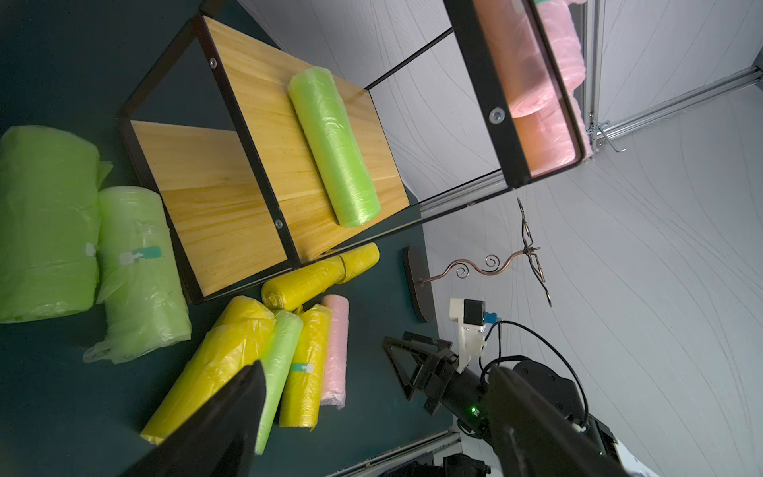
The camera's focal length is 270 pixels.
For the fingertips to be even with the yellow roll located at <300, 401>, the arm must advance 14 cm.
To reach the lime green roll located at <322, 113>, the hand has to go left.
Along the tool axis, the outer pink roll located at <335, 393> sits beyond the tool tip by 17 cm.
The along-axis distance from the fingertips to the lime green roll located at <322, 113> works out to 20 cm.
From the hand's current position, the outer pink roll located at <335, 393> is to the left.
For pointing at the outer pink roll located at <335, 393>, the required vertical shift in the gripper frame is down.
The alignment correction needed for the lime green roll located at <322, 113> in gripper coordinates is 5 cm left and 7 cm up.
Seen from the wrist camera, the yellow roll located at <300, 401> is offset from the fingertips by 10 cm left.
